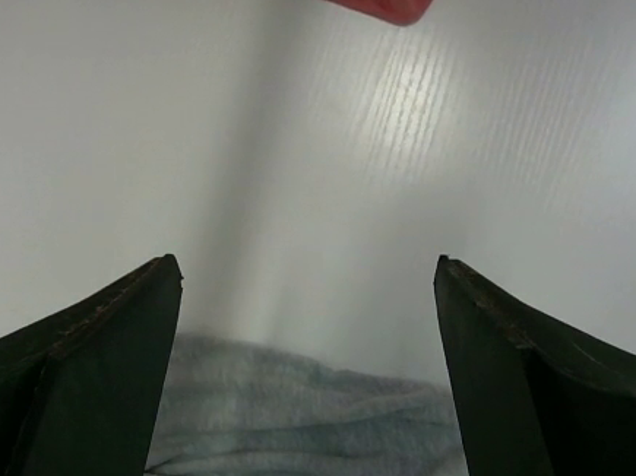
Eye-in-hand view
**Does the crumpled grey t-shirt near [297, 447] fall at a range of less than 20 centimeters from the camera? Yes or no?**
no

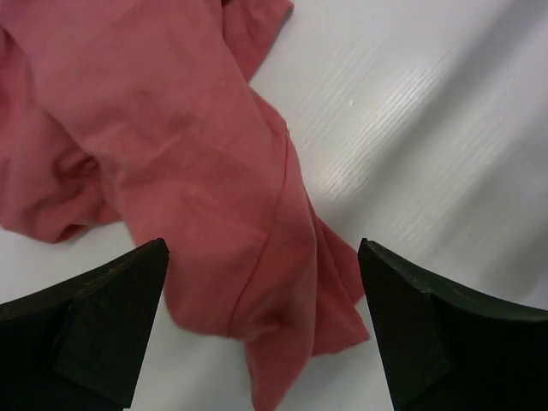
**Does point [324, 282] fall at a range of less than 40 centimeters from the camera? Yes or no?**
yes

